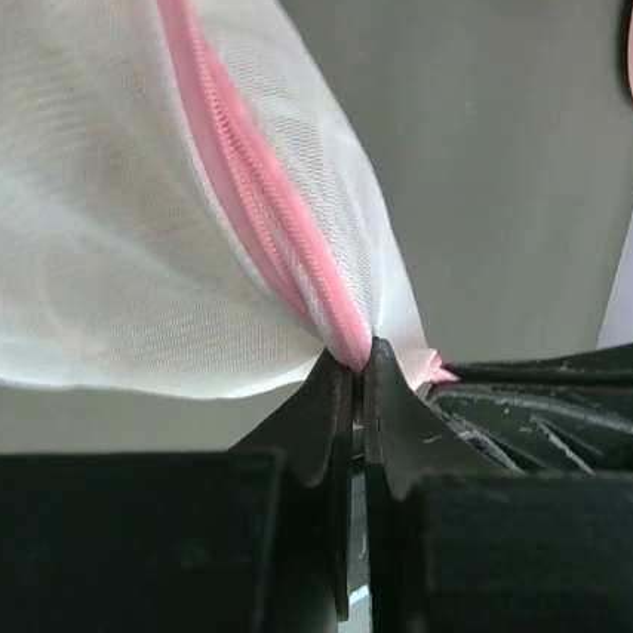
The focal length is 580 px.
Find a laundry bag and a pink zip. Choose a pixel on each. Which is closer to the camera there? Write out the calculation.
Laundry bag: at (128, 196), depth ≈ 15.7 cm
Pink zip: at (255, 194), depth ≈ 13.3 cm
Compare the depths: 13.3 < 15.7
Closer to the camera: pink zip
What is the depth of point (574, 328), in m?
0.640
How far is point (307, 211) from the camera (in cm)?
13.7
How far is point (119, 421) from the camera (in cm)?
29.5
